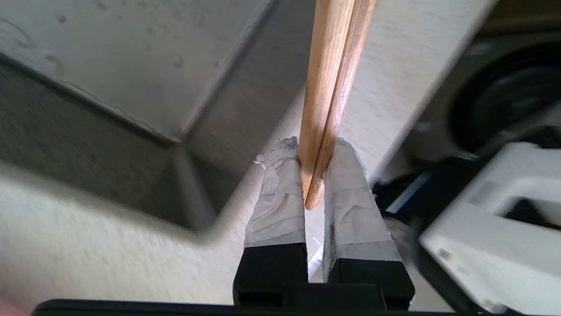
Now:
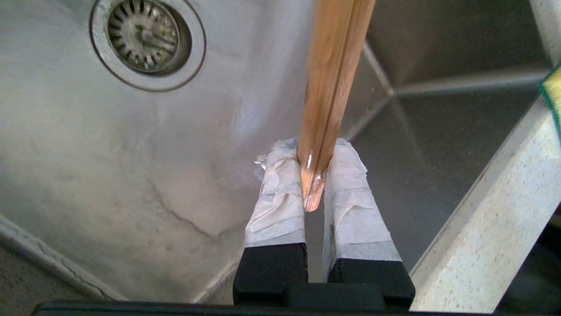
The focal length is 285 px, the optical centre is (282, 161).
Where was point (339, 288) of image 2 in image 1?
on the gripper
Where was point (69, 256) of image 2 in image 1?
[46, 72]
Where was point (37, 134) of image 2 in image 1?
out of view
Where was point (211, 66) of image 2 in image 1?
out of view
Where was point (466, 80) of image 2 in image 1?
out of view
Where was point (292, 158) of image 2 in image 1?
moved
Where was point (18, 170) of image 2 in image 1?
out of view
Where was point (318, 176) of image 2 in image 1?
moved
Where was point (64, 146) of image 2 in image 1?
out of view
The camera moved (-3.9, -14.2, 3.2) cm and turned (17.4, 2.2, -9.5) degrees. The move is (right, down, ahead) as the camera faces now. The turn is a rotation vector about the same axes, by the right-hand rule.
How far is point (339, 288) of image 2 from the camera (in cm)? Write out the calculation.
In image 1: it moves with the camera, so can't triangulate
Depth ≈ 6.5 cm
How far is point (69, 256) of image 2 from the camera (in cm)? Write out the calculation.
In image 1: (46, 72)
Lens distortion: small
Corrected for the turn = (46, 72) rotated by (-17.4, -2.2, 9.5) degrees = (54, 123)
Disparity in y = 123 − 256 = -133 px
Pixels from centre = 123 − 161 = -38 px
Depth = (focal length × move down − pixels from centre × move ahead) ÷ disparity = (285 × (-14.2) − (-38) × 3.2) ÷ (-133) = (-4047 − (-121.6)) ÷ (-133) = -3925.4 ÷ (-133) = 29.5 cm
